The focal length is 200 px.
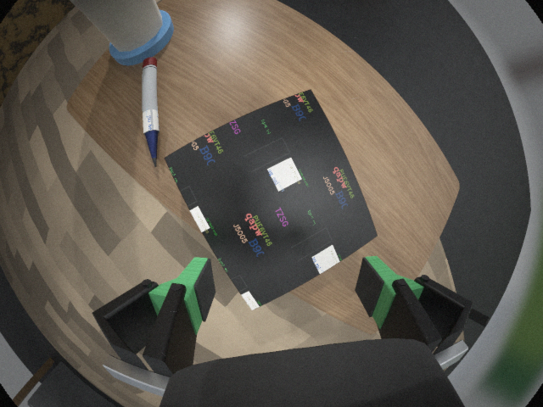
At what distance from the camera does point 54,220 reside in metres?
0.165

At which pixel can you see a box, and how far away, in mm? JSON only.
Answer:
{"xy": [274, 197], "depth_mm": 158}

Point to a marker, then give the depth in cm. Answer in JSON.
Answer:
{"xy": [150, 105], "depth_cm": 16.5}

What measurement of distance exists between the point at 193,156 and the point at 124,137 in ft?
0.380

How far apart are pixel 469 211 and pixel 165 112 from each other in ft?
6.945

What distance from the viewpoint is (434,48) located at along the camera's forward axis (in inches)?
40.66

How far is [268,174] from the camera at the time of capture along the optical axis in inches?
6.13

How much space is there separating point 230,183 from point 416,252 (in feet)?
0.918

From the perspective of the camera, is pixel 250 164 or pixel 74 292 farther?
pixel 74 292

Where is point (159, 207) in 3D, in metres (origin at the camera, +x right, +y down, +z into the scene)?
(-0.117, 0.004, 0.191)

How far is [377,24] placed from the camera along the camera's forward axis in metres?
0.933

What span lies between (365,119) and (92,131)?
1.114 feet

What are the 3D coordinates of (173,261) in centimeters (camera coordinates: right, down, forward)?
(-10.7, 6.3, 19.7)

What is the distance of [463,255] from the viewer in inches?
47.41

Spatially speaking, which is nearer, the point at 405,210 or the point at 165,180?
the point at 165,180

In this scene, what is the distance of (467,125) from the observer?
3.688ft

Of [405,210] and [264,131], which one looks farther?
[405,210]

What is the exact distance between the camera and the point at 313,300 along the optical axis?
0.223 metres

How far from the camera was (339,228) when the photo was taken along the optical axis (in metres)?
0.168
